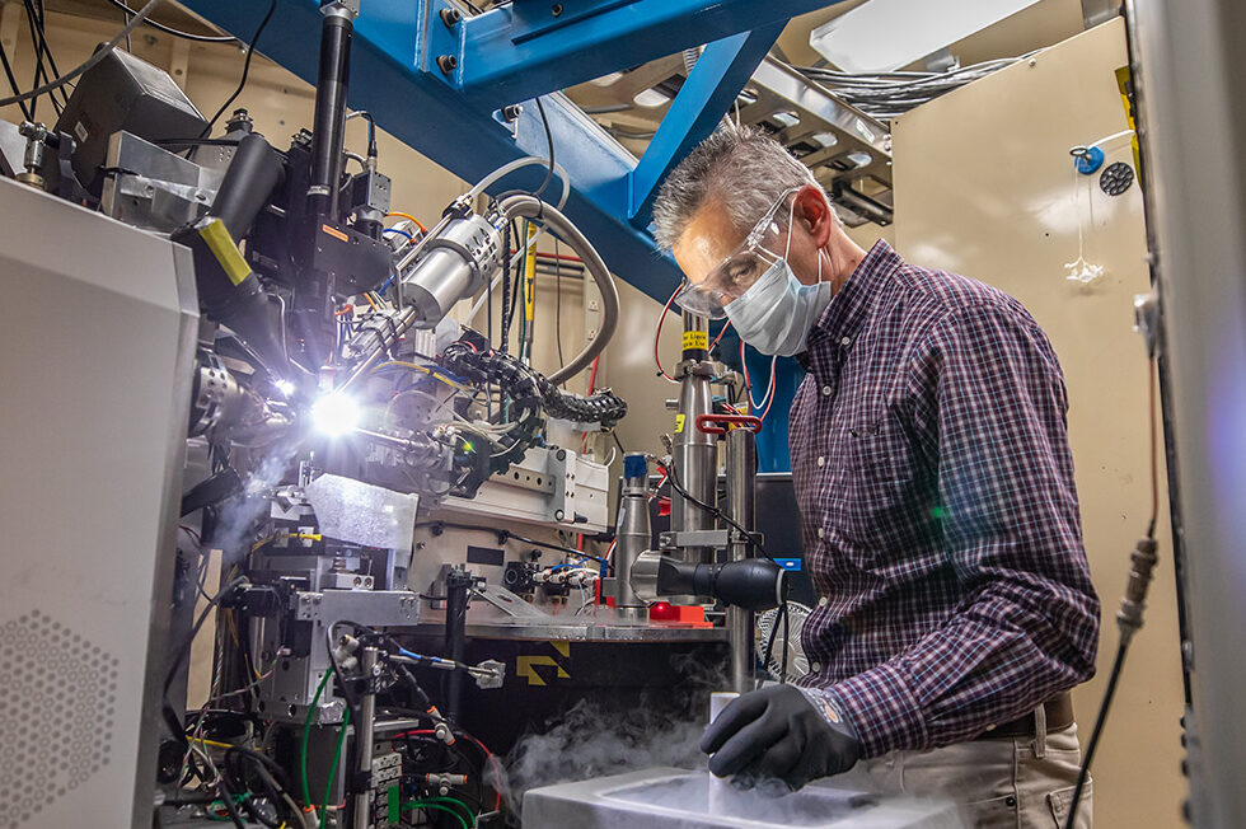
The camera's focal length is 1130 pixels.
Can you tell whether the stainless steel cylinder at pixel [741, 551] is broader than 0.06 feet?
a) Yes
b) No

a

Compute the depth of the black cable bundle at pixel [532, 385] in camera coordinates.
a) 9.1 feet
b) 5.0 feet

b

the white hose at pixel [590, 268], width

0.1 feet.

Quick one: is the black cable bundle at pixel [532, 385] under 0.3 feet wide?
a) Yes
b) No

a

